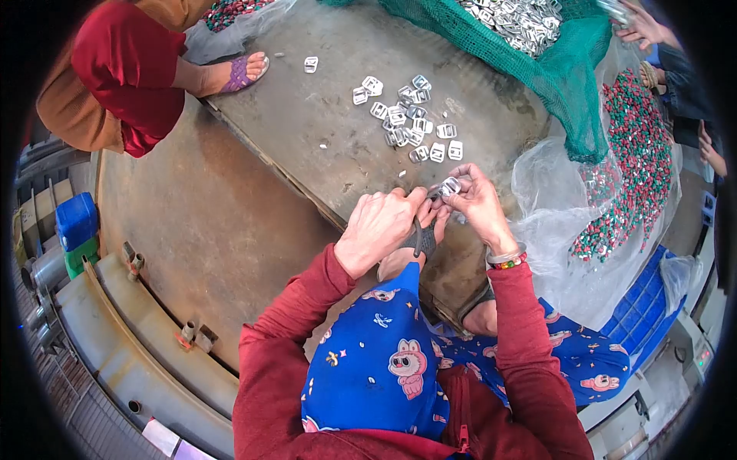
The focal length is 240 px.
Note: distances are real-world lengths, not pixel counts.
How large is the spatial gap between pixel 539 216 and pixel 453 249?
20.9 centimetres

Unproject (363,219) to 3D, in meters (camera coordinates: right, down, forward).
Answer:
(-0.013, -0.019, 0.292)

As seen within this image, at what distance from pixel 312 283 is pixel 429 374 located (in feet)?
0.574

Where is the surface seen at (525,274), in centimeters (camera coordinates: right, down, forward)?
(20.7, 5.5, 27.1)

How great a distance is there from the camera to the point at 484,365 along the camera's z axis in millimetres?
370

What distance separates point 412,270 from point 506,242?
133 millimetres

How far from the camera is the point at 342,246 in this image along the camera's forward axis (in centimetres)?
28.5

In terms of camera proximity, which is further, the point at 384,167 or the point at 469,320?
the point at 469,320

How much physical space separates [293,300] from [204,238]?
69.3cm

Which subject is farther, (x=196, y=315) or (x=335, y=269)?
(x=196, y=315)

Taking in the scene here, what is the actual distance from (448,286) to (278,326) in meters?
0.405

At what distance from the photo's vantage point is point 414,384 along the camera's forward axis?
0.152 m

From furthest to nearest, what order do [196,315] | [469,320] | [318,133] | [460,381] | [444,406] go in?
[196,315], [469,320], [318,133], [460,381], [444,406]

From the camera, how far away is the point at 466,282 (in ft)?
1.765

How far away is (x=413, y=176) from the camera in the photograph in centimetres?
46.0

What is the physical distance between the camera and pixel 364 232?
285 mm

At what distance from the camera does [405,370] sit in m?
0.162

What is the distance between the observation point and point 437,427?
130 millimetres

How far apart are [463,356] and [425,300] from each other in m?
0.206

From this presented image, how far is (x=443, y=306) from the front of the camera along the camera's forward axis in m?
0.571

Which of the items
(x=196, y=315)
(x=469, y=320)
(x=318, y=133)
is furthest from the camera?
(x=196, y=315)

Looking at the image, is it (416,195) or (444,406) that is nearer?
(444,406)

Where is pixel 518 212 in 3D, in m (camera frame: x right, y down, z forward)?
(0.321, -0.049, 0.452)
